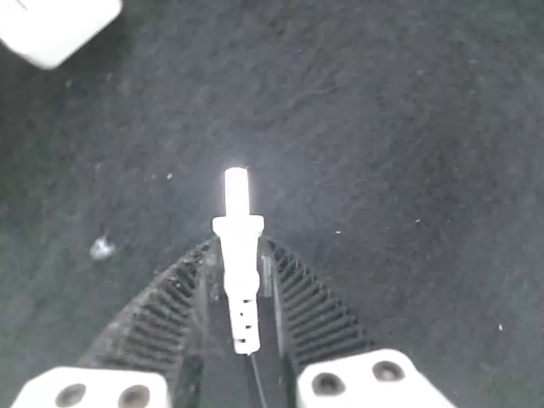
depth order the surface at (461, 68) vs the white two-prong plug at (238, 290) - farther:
surface at (461, 68)
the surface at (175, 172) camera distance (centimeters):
12.2
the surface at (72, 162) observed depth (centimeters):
11.6
